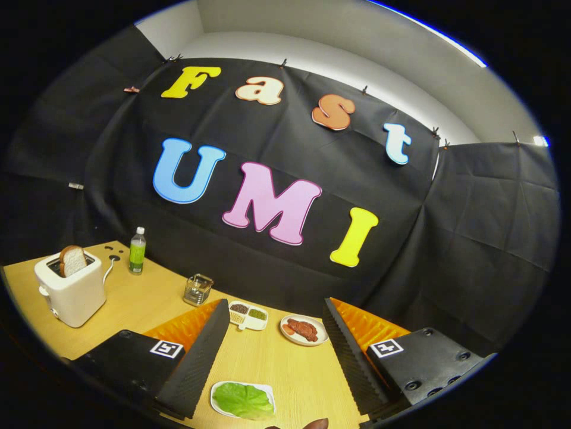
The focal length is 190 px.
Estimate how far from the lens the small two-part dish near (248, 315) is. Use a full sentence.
From where the picture was taken, the small two-part dish near (248, 315) is about 59.3cm away.
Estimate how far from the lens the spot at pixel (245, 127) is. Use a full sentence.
From where the picture was taken, the spot at pixel (245, 127) is about 75.5cm away.
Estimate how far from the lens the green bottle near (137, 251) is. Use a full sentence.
From where the picture was taken, the green bottle near (137, 251) is about 56.4cm away.
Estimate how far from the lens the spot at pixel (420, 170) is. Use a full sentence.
From where the picture was taken, the spot at pixel (420, 170) is about 81.4cm away.
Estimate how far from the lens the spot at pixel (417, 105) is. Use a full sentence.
From where the picture was taken, the spot at pixel (417, 105) is about 83.4cm away.
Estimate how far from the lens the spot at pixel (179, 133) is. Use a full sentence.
From where the picture was taken, the spot at pixel (179, 133) is about 73.5cm away.
